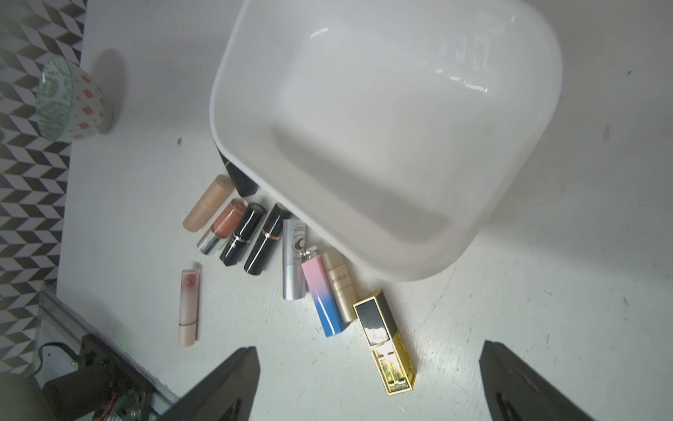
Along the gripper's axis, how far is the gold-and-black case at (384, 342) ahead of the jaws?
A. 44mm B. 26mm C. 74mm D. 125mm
C. 74mm
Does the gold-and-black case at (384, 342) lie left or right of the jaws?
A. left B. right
B. right
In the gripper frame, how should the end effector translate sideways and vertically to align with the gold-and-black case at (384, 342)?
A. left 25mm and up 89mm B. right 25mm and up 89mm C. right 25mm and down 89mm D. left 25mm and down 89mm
C. right 25mm and down 89mm
